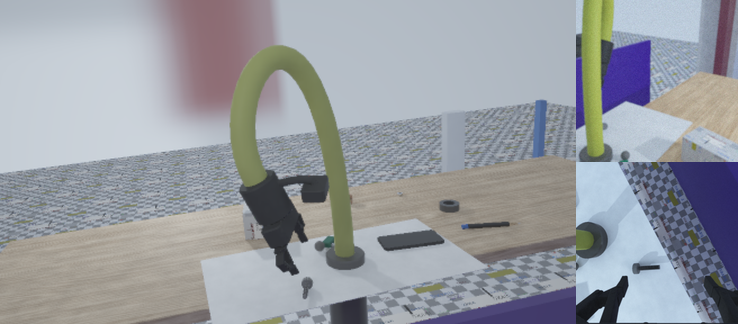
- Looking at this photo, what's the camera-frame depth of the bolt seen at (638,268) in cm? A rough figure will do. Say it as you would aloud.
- Twenty-three centimetres
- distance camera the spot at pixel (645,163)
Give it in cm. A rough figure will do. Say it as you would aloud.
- Ninety-six centimetres
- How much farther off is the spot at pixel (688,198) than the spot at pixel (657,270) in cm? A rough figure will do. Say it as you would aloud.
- Sixty-two centimetres
